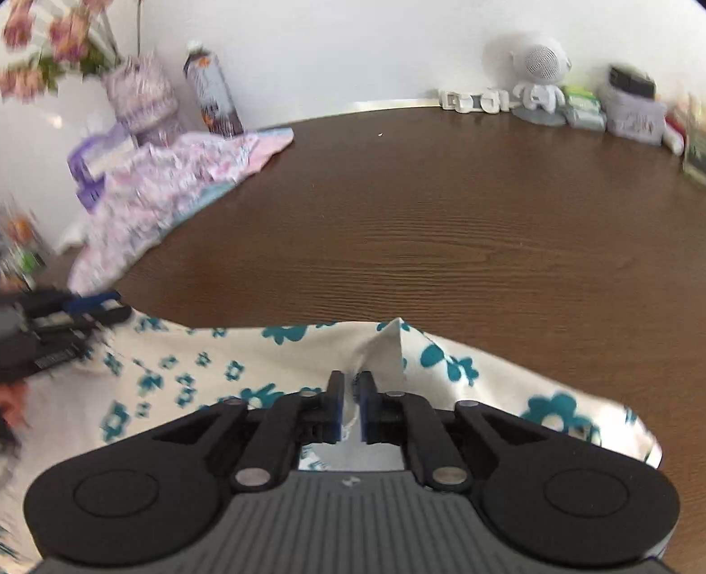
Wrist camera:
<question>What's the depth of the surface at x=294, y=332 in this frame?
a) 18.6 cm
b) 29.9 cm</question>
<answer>a) 18.6 cm</answer>
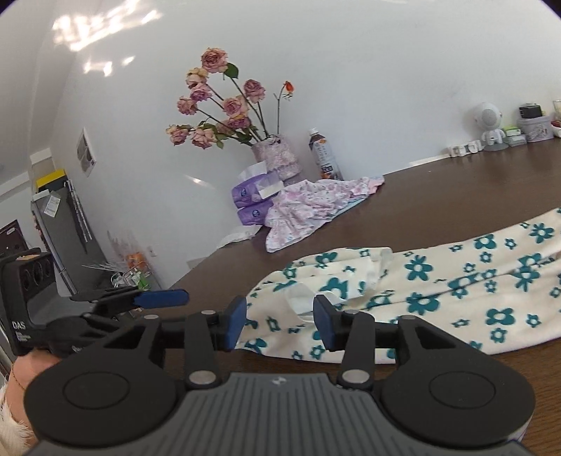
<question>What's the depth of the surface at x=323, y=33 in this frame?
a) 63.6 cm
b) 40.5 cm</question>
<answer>a) 63.6 cm</answer>
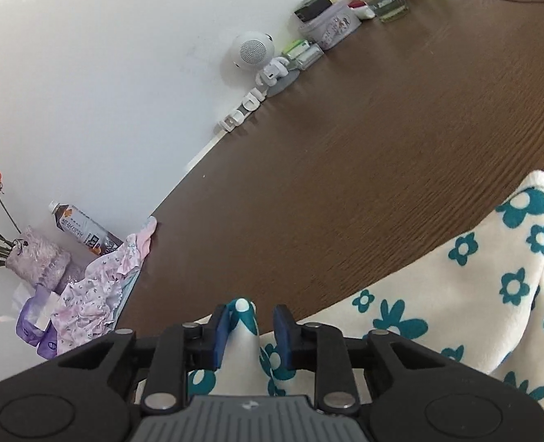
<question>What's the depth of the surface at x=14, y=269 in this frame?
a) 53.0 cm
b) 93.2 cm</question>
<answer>a) 53.0 cm</answer>
